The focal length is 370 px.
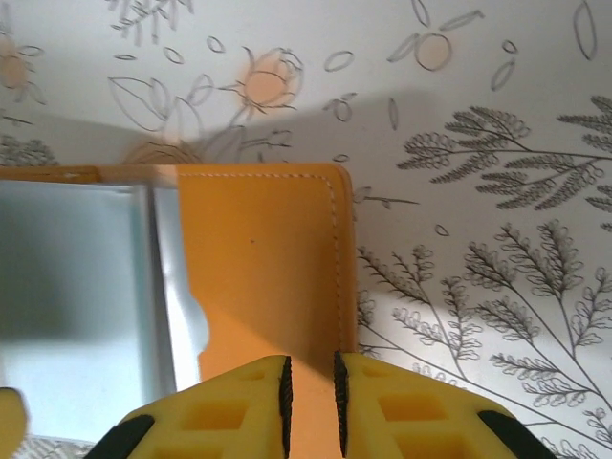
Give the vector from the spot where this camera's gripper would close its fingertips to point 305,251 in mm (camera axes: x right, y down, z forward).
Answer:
(-2, -30, 8)

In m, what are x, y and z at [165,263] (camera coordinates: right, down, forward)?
(-0.046, 0.011, 0.121)

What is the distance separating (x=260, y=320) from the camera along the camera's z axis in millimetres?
112

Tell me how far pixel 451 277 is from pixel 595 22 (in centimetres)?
7.2

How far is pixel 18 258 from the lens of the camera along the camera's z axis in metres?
0.124

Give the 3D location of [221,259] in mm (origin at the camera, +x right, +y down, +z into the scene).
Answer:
(-26, 9, 112)

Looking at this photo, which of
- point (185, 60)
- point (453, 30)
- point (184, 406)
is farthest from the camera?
point (185, 60)

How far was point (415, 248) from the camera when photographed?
11.0 cm

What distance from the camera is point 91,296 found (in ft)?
0.402

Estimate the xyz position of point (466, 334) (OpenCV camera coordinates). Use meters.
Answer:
(0.047, 0.031, 0.111)

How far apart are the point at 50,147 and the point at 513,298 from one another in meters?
0.169

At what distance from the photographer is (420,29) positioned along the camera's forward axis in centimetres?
9.9

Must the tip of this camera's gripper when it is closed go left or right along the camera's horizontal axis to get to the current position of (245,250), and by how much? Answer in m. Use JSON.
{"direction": "left", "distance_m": 0.019}

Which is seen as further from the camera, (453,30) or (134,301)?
(134,301)

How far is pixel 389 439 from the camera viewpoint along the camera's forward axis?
2.27 inches

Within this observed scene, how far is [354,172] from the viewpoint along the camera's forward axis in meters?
0.111

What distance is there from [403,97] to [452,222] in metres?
0.038

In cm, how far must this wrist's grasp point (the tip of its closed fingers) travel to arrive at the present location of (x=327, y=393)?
2.1

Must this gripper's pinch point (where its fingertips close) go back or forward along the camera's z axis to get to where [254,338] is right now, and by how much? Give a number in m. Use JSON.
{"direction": "forward", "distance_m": 0.020}

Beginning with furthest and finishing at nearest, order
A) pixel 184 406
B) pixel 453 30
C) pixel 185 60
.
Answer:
pixel 185 60
pixel 453 30
pixel 184 406

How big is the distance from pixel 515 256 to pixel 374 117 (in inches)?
2.19

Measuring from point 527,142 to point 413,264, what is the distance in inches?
1.75

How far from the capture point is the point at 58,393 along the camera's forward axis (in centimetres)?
13.3

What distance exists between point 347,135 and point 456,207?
0.037 m

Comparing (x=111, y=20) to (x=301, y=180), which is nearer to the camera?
(x=301, y=180)

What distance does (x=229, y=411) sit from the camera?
0.072m

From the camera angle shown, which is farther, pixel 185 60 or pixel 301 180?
pixel 185 60
